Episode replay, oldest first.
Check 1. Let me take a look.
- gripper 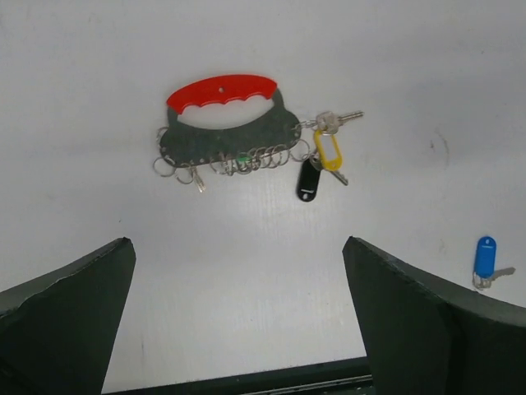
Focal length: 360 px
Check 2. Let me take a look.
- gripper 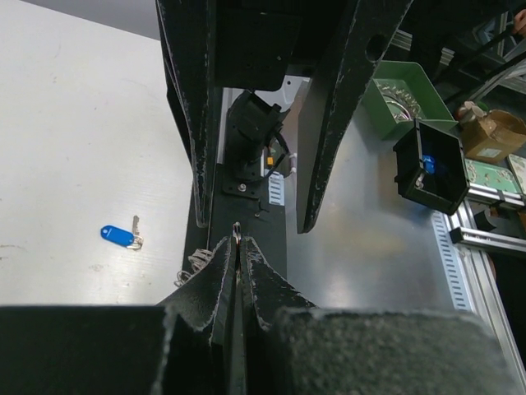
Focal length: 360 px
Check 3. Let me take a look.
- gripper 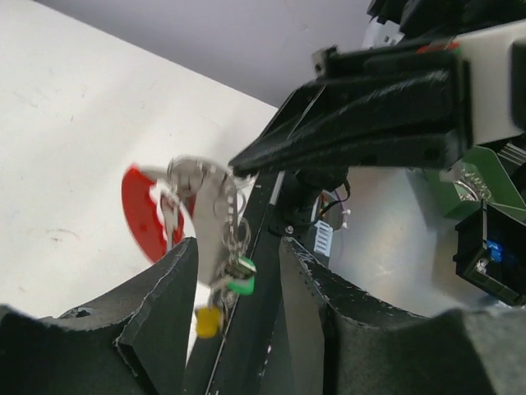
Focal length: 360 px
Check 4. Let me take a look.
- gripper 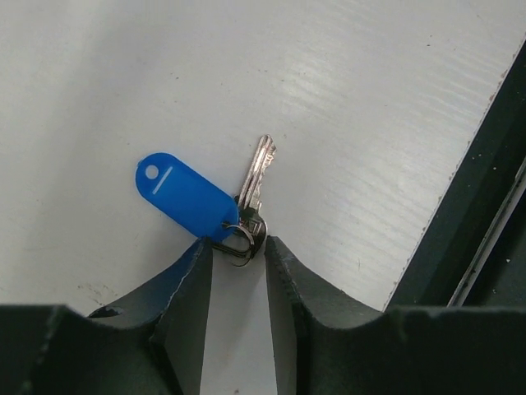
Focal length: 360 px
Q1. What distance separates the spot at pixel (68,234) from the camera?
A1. 15.1 centimeters

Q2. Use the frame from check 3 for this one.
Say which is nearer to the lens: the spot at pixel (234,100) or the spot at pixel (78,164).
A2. The spot at pixel (78,164)

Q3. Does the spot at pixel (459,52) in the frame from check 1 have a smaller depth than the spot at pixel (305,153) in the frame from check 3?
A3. Nope

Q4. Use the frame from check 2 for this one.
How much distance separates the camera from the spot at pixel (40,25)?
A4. 64.3 centimeters

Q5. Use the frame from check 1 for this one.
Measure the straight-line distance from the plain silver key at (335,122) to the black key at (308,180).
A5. 7.2 centimeters

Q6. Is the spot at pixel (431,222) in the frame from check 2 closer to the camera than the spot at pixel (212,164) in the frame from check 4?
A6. Nope

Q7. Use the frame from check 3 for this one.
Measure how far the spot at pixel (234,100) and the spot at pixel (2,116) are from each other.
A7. 44.4 centimeters

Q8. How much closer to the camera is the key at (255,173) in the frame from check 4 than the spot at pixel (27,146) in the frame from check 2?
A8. 36.8 centimeters

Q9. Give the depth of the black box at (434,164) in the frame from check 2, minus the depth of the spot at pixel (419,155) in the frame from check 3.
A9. 63.9 centimeters

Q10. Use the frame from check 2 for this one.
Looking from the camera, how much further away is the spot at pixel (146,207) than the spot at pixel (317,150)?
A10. 39.4 centimeters

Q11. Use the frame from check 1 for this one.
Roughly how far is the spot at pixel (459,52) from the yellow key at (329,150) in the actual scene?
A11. 18.9 centimeters

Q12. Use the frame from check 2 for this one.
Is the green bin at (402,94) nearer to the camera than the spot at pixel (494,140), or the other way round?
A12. The green bin at (402,94)

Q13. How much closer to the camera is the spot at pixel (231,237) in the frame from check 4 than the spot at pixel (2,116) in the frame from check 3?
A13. 41.7 centimeters

